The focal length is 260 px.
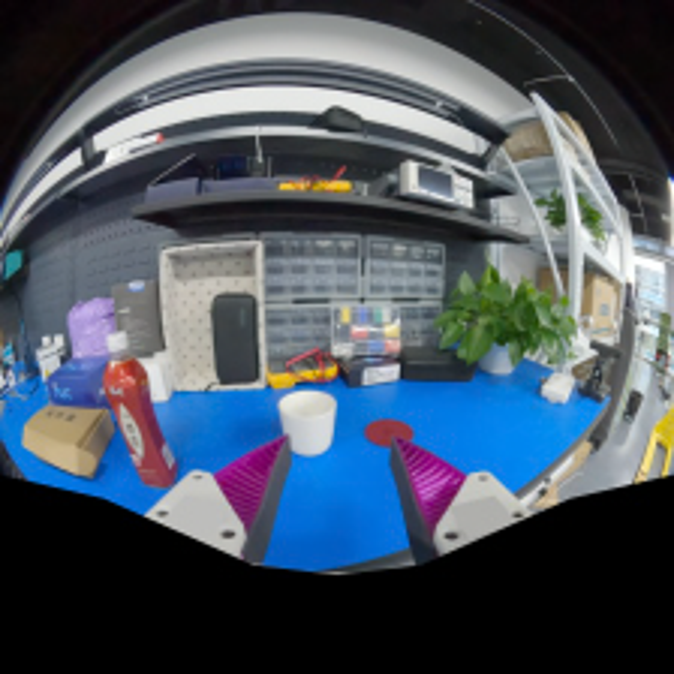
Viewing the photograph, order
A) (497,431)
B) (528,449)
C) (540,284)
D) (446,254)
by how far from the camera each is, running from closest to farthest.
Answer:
1. (528,449)
2. (497,431)
3. (446,254)
4. (540,284)

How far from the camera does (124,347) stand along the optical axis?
234mm

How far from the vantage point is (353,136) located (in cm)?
56.1

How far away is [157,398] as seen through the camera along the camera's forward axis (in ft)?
1.653

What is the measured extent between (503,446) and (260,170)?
891 millimetres

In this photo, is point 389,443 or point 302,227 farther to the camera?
point 302,227

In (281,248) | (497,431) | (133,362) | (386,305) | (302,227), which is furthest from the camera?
(302,227)

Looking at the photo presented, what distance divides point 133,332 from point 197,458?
402mm

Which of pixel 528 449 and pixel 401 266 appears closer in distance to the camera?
pixel 528 449

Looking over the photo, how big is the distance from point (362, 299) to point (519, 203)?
1.062 m

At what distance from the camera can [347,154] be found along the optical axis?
0.666 m

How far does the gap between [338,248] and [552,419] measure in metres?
0.697

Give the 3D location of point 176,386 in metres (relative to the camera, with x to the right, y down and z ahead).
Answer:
(-0.414, 0.130, 0.567)

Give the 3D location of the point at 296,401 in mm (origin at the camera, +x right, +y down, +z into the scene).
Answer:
(-70, 110, 425)

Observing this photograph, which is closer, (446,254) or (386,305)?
(386,305)

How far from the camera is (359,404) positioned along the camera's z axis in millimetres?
559

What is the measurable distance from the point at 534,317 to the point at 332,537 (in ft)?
2.098

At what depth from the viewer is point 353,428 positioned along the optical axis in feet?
1.530

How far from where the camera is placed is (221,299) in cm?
54.8

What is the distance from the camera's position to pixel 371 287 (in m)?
0.735

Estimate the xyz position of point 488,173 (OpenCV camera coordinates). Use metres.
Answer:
(0.667, -0.721, 0.847)

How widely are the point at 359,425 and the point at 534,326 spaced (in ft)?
1.634

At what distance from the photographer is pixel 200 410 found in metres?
0.494
